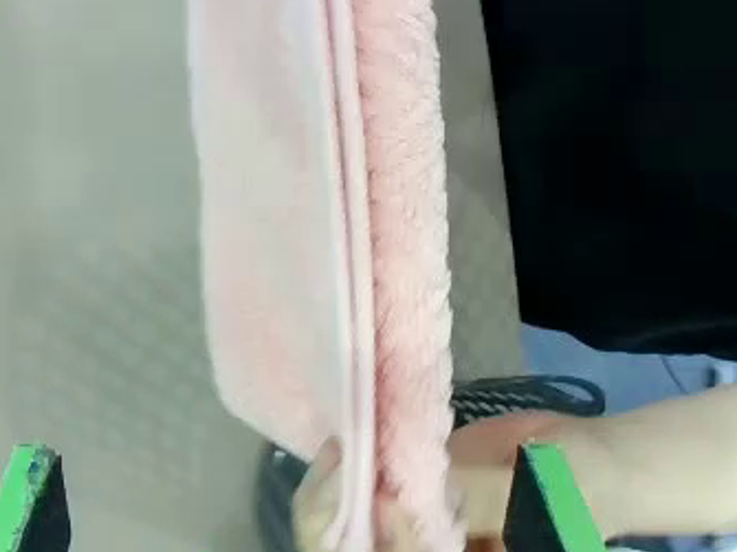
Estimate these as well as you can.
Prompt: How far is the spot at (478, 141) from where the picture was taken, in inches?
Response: 27.5 in

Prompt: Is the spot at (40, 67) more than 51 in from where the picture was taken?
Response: no

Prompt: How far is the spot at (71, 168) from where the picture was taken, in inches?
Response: 22.3 in

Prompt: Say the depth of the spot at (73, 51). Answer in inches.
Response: 22.2 in

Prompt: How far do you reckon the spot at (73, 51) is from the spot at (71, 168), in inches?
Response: 3.6 in

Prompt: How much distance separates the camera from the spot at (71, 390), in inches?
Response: 22.5 in

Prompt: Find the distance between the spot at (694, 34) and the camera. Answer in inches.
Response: 20.1 in

